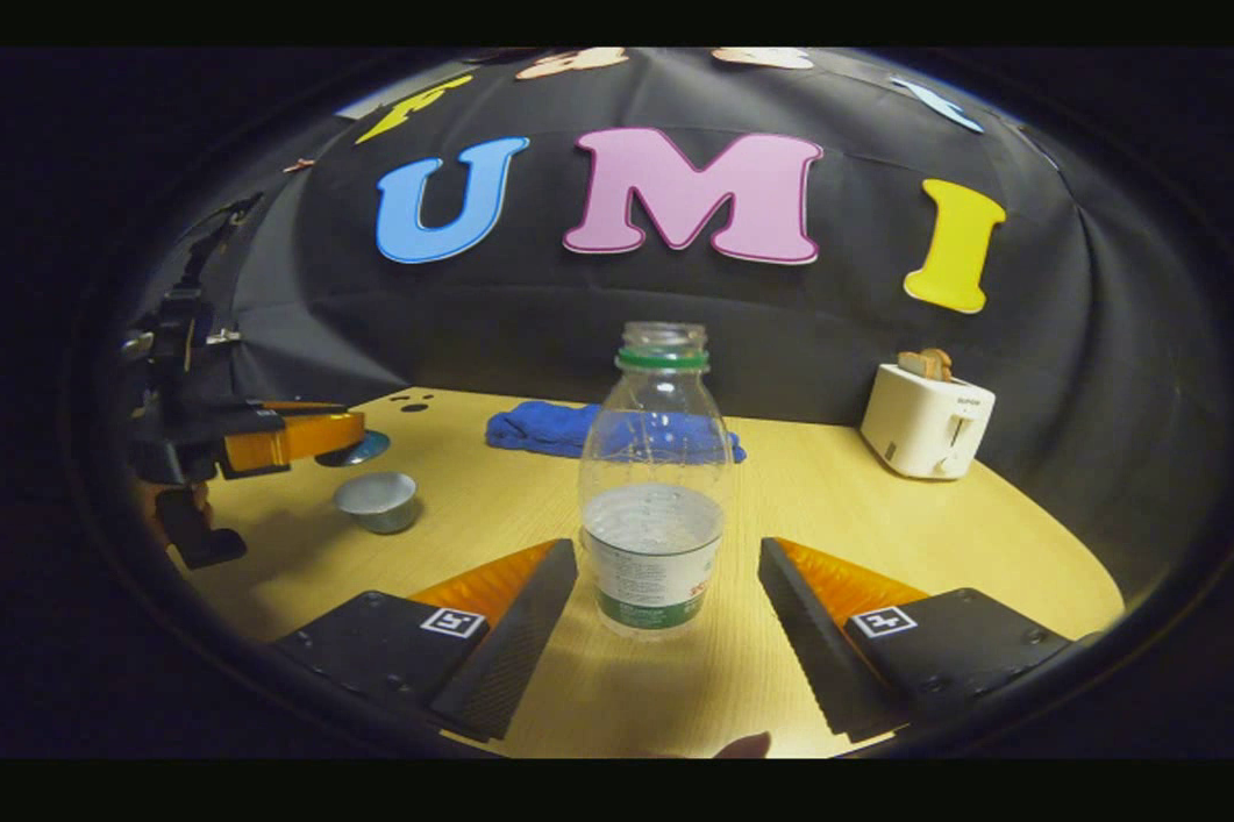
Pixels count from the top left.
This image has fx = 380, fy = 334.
How far off is the bottle from whoever took this picture?
(1) 26.6 centimetres
(2) 15.3 centimetres
(3) 46.1 centimetres
(2) 15.3 centimetres
Tell me the width of the bottle in the real world.
(1) 3.3 centimetres
(2) 6.7 centimetres
(3) 13.7 centimetres
(4) 27.7 centimetres
(2) 6.7 centimetres
